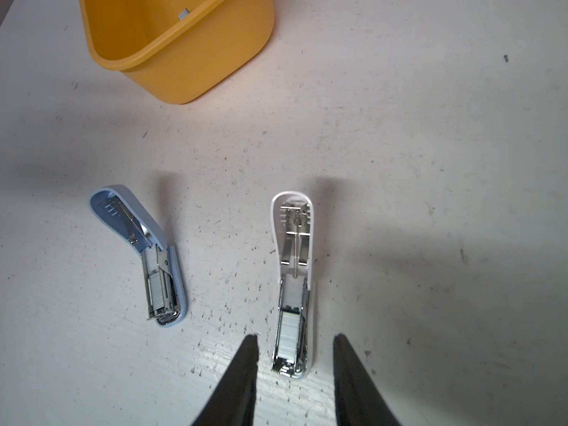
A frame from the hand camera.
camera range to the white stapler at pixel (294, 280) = 6.1 inches
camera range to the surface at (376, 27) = 7.7 inches
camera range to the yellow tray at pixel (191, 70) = 8.1 inches
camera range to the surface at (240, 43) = 8.1 inches
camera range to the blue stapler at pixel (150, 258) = 7.7 inches
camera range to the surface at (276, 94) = 8.4 inches
